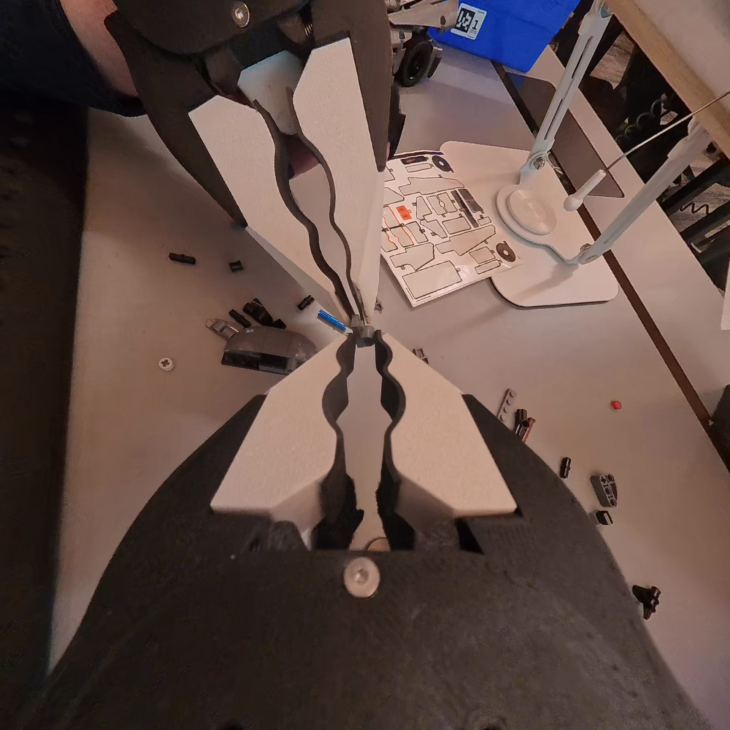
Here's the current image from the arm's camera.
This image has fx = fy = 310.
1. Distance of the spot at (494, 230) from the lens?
about 0.322 meters
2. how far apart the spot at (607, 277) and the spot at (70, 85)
about 0.478 meters
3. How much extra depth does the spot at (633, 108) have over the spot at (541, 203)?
about 1.254 meters
